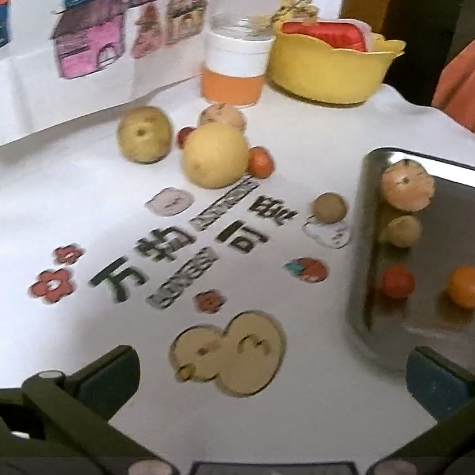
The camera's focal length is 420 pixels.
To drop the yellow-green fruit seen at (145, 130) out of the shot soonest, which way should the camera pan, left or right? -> right
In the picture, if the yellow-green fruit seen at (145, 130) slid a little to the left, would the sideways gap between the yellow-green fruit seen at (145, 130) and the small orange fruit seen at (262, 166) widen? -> yes
